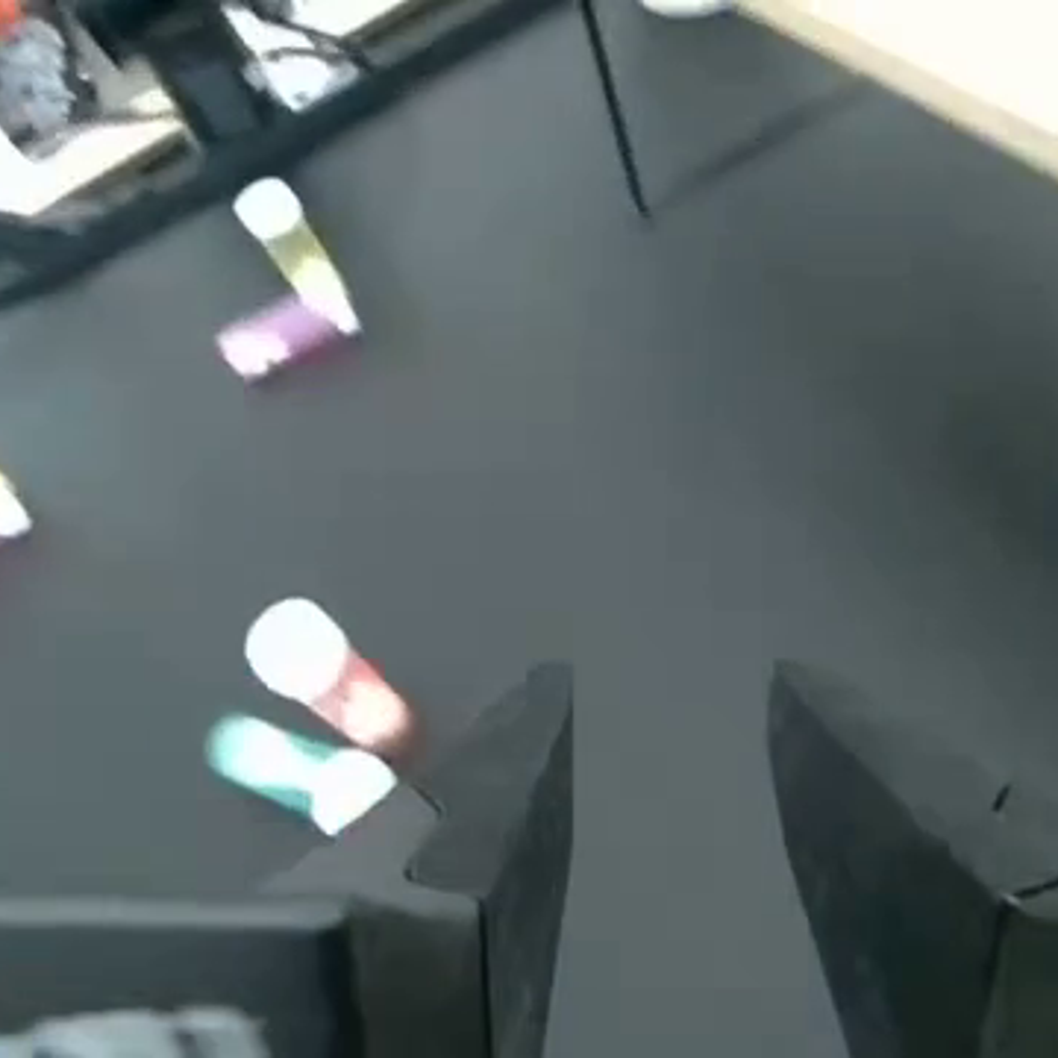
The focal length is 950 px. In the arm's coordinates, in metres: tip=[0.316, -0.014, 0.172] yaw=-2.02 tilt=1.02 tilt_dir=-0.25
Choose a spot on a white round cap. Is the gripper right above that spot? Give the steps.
White round cap: pixel (295, 642)
Spot straight below the gripper: (839, 993)
Gap right in the image ≈ -0.144 m
Gap up in the image ≈ 0.097 m
Image right, in the arm's axes = (cos(yaw), sin(yaw)) = (cos(-2.02), sin(-2.02)) = (-0.434, -0.901)
Image up, in the arm's axes = (-sin(yaw), cos(yaw)) = (0.901, -0.434)
Move = gap right · image right + gap up · image up = -0.144 · (-0.434, -0.901) + 0.097 · (0.901, -0.434) = (0.150, 0.088) m
Target = tip + move = (0.316, -0.014) + (0.150, 0.088) = (0.466, 0.074) m
Length of the move = √(0.150² + 0.088²) = 0.174 m
Lined up (within 0.02 m)? 0.174 ≥ 0.02, so no
